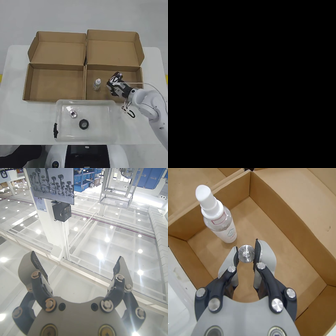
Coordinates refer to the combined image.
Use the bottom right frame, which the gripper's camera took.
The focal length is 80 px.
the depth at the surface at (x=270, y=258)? 10.2 cm
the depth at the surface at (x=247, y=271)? 19.9 cm
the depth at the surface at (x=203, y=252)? 19.6 cm
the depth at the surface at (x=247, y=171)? 15.2 cm
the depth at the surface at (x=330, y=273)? 17.5 cm
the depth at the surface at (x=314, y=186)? 19.7 cm
